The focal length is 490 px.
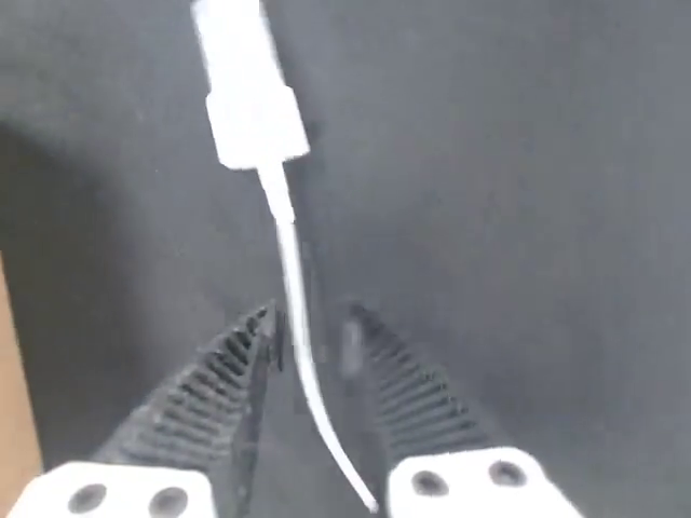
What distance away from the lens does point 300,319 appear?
0.495ft

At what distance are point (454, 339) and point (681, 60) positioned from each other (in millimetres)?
123

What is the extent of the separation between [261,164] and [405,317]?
0.067 metres

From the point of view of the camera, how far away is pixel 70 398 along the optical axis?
0.146m

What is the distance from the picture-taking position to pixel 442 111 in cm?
15.6

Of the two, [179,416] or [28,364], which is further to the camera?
[28,364]

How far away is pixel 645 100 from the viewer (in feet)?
0.543

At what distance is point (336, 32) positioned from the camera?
0.149 m

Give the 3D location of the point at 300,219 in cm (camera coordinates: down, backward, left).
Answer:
(-1.0, -15.2, 1.2)

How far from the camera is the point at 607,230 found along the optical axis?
168 mm

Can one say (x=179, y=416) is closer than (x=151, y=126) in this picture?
Yes

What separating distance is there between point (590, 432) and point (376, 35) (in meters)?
0.153

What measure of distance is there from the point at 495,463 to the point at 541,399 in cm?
10.3

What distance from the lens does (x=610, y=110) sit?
0.537ft

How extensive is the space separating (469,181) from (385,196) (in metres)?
0.028

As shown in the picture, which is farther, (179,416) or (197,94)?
(197,94)

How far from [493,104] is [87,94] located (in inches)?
4.84

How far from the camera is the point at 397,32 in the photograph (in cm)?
15.2

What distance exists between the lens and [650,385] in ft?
0.578

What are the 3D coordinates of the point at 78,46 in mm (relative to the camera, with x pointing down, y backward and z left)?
(-58, -140, 74)

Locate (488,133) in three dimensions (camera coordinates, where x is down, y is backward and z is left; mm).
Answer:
(-38, -159, -48)
